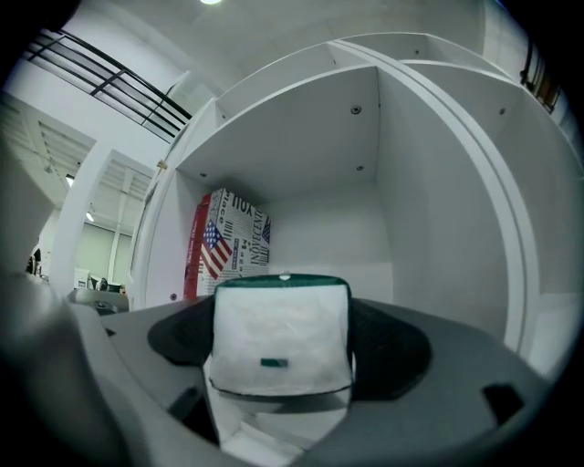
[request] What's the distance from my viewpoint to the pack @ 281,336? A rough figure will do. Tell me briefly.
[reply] 6 centimeters, roughly.
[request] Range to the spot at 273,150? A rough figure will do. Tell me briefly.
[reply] 22 centimeters, roughly.
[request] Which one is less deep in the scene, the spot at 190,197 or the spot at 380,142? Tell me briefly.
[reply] Should be the spot at 380,142.
